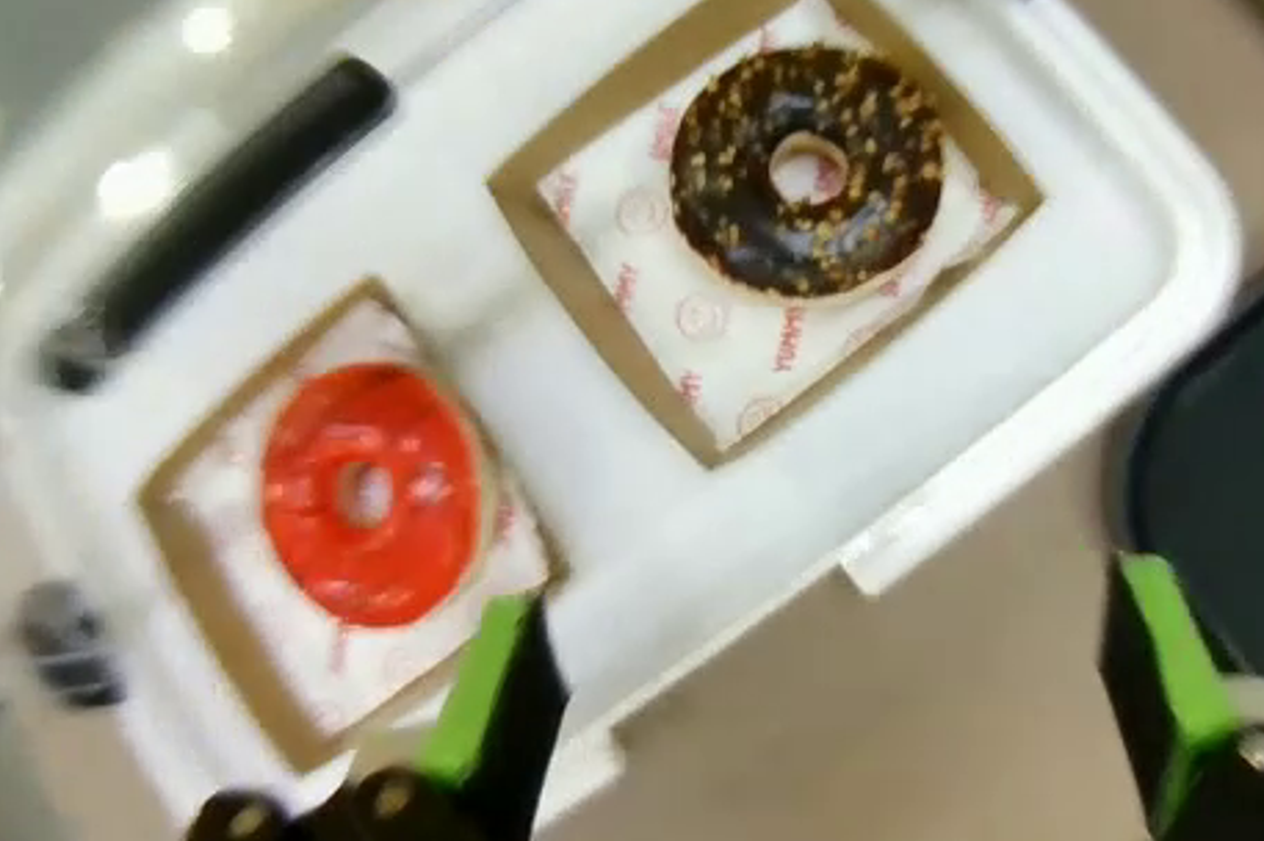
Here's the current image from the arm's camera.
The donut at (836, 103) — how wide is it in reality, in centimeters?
9.0
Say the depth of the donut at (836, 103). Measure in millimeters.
330
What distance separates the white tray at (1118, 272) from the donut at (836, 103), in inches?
4.5
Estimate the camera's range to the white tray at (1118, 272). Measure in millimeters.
332
